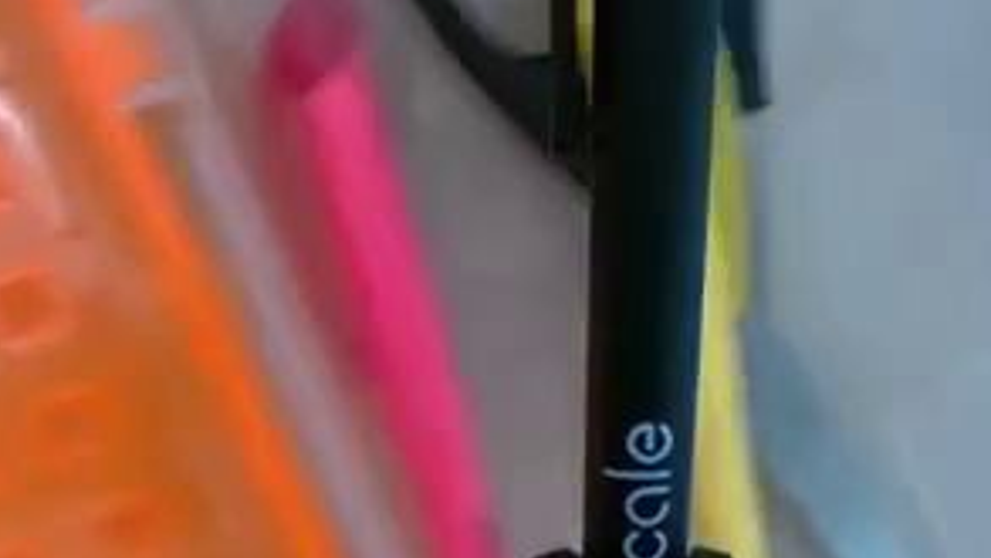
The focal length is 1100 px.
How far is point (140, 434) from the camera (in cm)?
13.6
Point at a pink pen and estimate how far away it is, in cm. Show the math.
Position in the image: (380, 319)
Edges: (327, 333), (435, 303)
Size in the image = √((435 − 327)² + (333 − 303)²) = 112 px
Actual size ≈ 1.4 cm
Distance from the camera = focal length × actual size / size in the image = 1100 × 1.4 / 112 = 13.8 cm
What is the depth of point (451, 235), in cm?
14.3
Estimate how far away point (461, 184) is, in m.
0.142
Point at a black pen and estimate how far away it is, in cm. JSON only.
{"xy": [654, 184], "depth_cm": 8.5}
